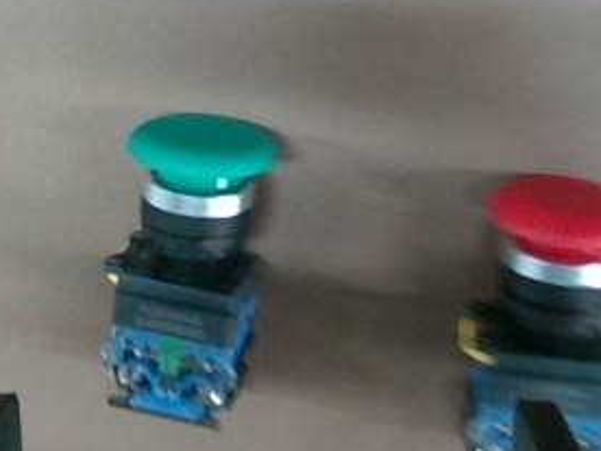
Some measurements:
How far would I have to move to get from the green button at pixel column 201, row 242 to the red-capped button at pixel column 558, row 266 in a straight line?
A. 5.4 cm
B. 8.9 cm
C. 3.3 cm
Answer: B. 8.9 cm
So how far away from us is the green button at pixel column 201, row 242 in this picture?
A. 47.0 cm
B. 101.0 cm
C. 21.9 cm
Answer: C. 21.9 cm
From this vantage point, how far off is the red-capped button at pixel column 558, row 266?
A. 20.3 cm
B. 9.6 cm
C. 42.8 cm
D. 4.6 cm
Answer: A. 20.3 cm
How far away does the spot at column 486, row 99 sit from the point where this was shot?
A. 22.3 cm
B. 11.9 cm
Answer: A. 22.3 cm
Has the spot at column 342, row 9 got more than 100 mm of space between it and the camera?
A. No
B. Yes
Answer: B. Yes
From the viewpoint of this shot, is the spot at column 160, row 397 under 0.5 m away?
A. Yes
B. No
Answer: A. Yes
